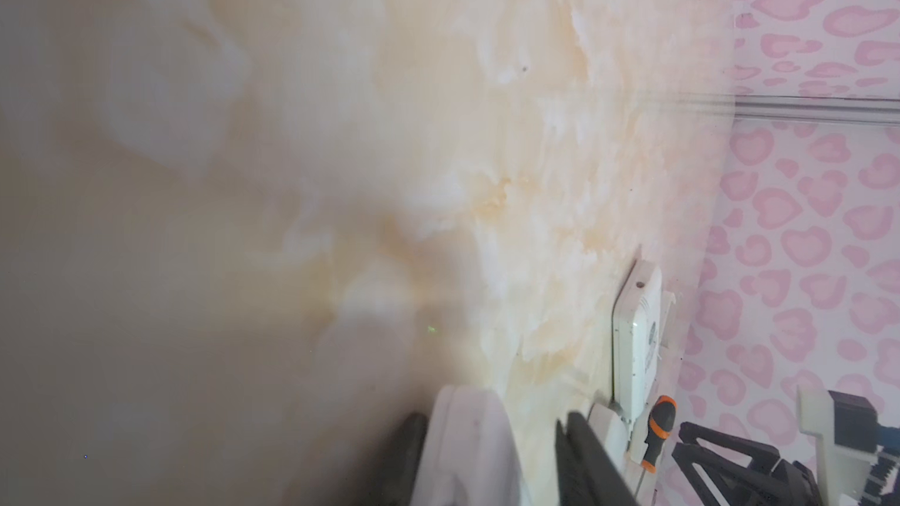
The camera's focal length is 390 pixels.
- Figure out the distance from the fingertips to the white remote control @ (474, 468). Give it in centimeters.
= 1.2
